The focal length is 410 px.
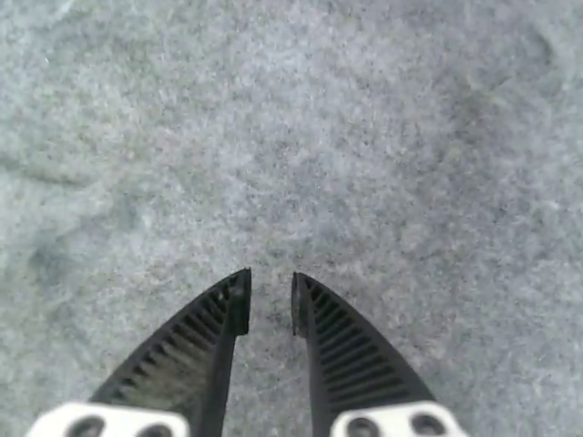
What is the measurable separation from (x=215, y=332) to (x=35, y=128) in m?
0.094

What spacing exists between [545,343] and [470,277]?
0.116 ft

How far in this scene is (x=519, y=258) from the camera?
5.80 inches

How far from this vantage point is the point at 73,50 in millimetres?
139

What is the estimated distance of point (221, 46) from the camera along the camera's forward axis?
0.474 ft

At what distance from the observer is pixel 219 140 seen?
5.56 inches

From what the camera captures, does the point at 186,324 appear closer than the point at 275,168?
Yes

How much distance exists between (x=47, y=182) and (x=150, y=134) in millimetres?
36

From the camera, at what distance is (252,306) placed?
137 mm

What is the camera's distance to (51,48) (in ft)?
0.452

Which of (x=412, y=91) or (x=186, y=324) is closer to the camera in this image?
(x=186, y=324)

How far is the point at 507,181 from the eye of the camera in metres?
0.149

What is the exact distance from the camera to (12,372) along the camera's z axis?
0.418 ft

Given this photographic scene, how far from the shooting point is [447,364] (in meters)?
0.141

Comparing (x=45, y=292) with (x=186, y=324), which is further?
(x=45, y=292)

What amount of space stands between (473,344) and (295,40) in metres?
0.124

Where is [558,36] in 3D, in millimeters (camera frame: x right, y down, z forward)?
(99, -70, 156)

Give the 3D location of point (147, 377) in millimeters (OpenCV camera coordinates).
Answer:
(-32, 33, 87)

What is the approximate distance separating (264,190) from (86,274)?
6.4 cm

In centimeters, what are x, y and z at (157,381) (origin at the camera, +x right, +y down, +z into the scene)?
(-3.0, 3.4, 8.6)

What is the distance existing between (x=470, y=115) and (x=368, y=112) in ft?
0.124
